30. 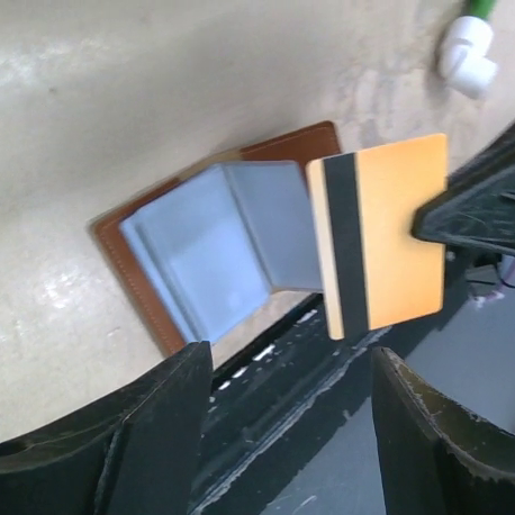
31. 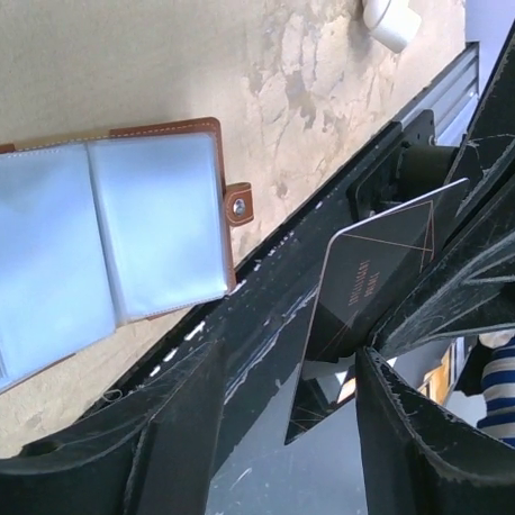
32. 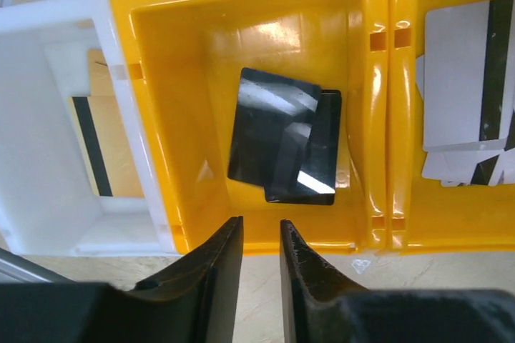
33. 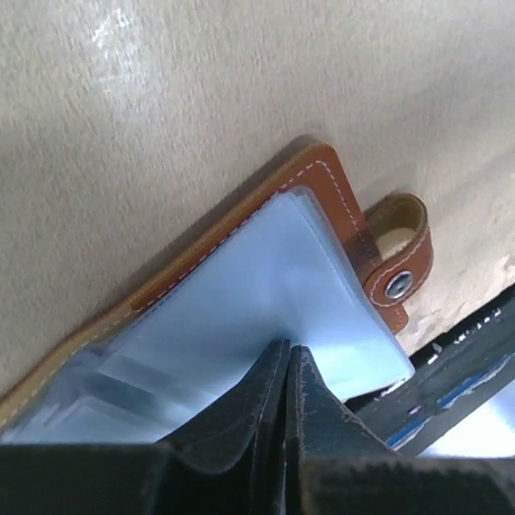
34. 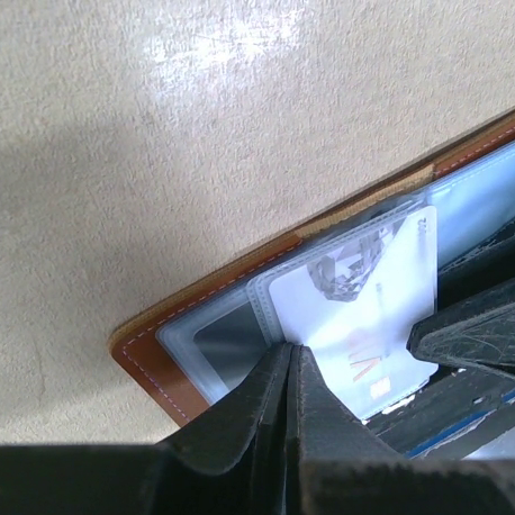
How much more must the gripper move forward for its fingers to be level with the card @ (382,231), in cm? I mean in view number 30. About 5.9 centimetres.
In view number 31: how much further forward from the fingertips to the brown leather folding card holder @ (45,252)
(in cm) Around 6.7 centimetres forward.
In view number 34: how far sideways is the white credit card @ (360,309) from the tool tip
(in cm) Just about 2.2 centimetres to the right.
